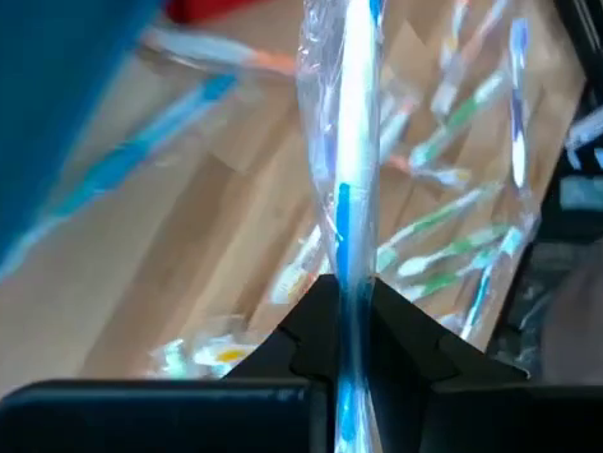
Of the pair the spot at pixel (115, 116) and the blue-and-white handle at (349, 189), the one farther out is the spot at pixel (115, 116).
Of the spot at pixel (158, 357) and the spot at pixel (469, 169), the one nearer the lens is the spot at pixel (158, 357).
Out of the spot at pixel (240, 46) and the spot at pixel (411, 355), closest to the camera is the spot at pixel (411, 355).
The distance from the camera to the spot at pixel (204, 331) is 269 mm.
The spot at pixel (469, 169) lies at a distance from the blue-and-white handle at (349, 189) of about 371 mm.
The real-world distance between the spot at pixel (204, 331) and the spot at pixel (216, 86) is approximately 155 mm.
